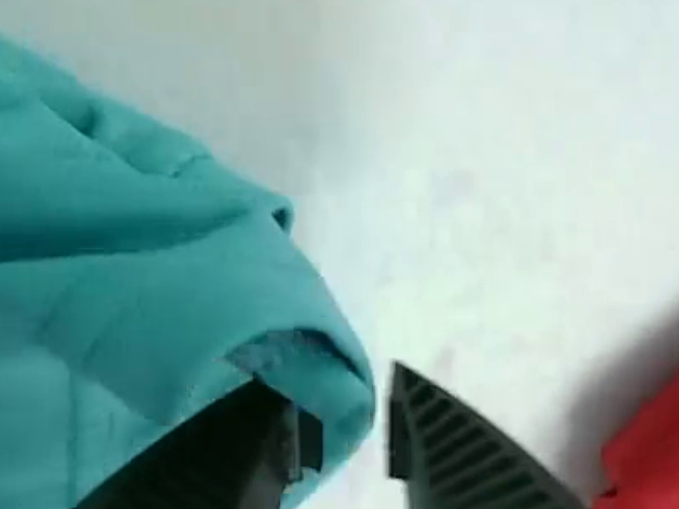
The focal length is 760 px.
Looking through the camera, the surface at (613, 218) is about 15.8cm away.
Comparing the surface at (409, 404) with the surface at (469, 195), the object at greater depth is the surface at (469, 195).
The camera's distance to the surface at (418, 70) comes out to 15.0cm.
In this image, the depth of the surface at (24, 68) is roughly 14.6cm.
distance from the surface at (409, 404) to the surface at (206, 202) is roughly 5.7cm
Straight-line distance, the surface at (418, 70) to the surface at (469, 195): 2.7cm.
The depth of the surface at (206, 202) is 14.7cm.
